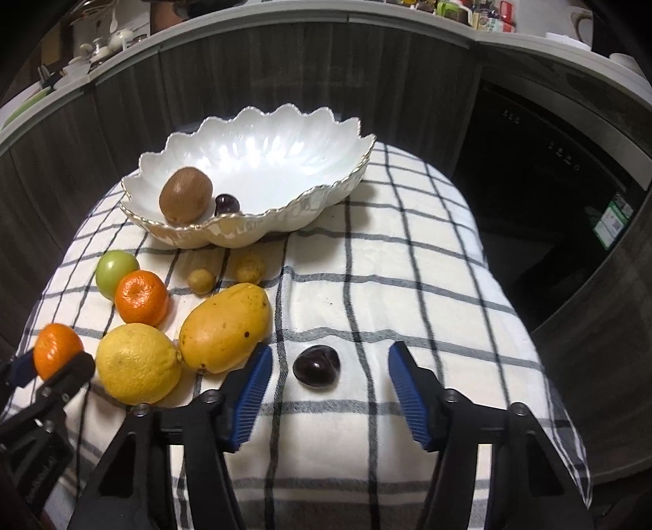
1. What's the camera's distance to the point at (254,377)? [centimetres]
About 9.2 centimetres
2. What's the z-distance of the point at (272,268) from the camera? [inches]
About 8.3 inches
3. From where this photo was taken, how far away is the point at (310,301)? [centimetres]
About 19.4 centimetres
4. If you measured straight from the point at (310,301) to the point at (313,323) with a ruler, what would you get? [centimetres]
About 1.9 centimetres
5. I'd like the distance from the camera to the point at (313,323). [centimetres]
About 18.2 centimetres
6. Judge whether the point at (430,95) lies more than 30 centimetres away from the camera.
Yep
